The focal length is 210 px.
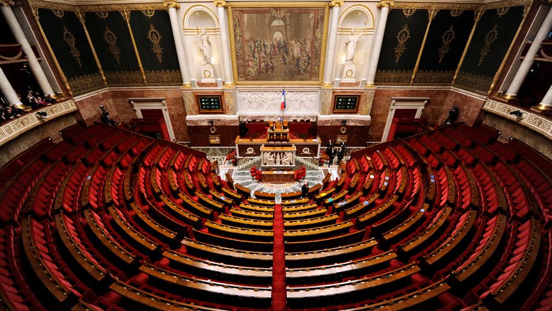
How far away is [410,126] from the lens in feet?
48.3

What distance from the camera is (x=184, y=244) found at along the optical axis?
5531 mm

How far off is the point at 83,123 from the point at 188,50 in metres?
7.36

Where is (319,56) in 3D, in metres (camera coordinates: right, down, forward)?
(2.69, -6.16, 13.20)

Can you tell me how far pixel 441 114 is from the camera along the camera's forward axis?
14633 millimetres

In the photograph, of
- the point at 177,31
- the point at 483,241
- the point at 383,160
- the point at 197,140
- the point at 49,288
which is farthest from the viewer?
the point at 197,140

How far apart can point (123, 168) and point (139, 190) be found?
230 cm

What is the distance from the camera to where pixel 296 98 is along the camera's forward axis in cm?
1440

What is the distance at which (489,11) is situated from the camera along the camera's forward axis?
37.7 ft

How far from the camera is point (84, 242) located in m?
5.08

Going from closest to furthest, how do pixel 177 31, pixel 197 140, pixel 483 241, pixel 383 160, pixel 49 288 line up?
pixel 49 288
pixel 483 241
pixel 383 160
pixel 177 31
pixel 197 140

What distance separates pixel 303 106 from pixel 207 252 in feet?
37.9

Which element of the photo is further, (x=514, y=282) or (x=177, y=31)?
(x=177, y=31)

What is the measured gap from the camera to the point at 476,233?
5379mm

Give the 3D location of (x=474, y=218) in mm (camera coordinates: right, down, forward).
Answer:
(5462, 1732, 5812)

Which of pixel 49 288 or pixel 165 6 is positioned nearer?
pixel 49 288

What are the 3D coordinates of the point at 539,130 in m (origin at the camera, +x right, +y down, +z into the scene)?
(10.98, -1.05, 8.84)

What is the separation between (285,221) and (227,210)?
2.34 meters

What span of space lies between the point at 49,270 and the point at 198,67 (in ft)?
40.6

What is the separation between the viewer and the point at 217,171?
12.3 metres

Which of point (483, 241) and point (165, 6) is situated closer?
point (483, 241)

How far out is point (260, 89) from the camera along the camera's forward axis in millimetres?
14070

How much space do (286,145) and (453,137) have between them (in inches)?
360
